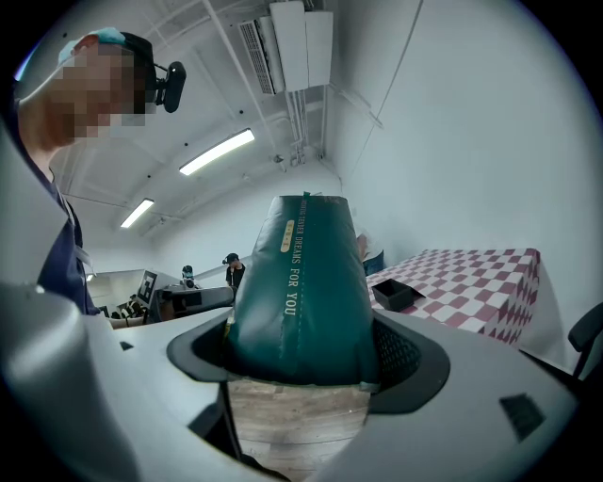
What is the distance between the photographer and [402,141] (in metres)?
0.911

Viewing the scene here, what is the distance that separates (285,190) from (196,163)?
182.4 cm

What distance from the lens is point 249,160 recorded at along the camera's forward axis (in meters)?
2.585

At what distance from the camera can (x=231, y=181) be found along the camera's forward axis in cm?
277.9

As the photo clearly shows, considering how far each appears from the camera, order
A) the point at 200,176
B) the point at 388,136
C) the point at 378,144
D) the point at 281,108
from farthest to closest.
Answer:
the point at 200,176 > the point at 281,108 > the point at 378,144 > the point at 388,136

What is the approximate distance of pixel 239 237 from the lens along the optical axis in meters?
3.081

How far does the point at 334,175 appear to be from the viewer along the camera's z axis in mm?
2913

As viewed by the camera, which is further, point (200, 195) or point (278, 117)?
point (200, 195)

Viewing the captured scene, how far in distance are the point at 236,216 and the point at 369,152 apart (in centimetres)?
287.6

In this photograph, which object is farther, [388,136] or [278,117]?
[278,117]

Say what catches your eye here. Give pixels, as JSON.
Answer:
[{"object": "upright green packet", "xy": [300, 281]}]

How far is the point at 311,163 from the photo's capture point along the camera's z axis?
2.983 m

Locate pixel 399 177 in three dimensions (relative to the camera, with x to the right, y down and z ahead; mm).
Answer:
(967, -619, 1184)

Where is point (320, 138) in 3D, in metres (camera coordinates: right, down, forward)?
(0.382, -1.997, 2.456)

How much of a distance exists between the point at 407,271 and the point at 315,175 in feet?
8.807

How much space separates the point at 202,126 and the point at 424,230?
10.285 ft

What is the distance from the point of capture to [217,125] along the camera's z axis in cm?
163.4

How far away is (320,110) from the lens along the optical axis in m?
1.839
